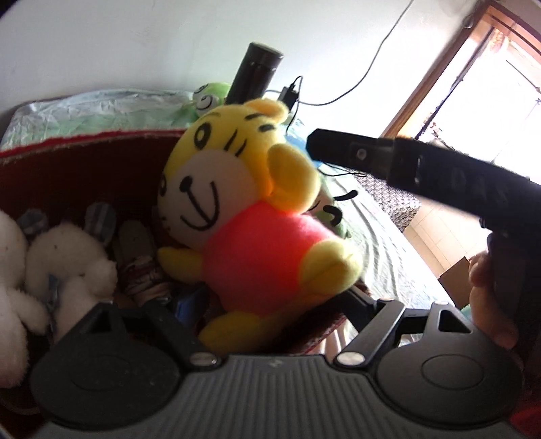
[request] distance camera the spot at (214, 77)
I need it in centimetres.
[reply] 55.3 centimetres
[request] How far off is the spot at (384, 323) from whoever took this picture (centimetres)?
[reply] 7.9 centimetres
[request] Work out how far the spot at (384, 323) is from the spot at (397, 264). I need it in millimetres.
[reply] 433 millimetres
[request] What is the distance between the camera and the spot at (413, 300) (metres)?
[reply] 0.406 metres
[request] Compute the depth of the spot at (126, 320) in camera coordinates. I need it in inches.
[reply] 3.2 inches
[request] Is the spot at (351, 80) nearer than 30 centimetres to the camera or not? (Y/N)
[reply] N
